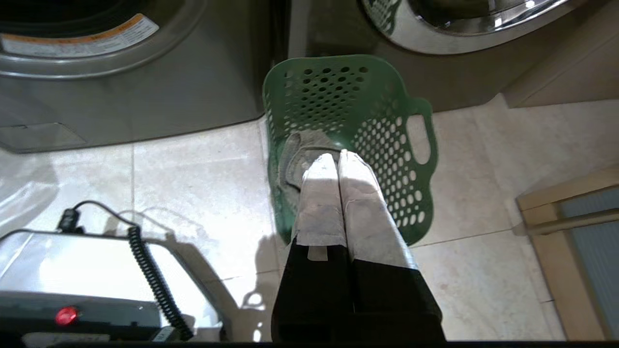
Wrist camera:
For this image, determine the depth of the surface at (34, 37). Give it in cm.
51.0

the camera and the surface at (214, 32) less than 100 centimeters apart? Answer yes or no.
Yes.

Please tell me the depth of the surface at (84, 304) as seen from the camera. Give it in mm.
481

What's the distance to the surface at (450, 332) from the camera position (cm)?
78.2

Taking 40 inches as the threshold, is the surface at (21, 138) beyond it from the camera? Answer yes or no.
No.

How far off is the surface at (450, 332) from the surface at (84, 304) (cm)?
78.5

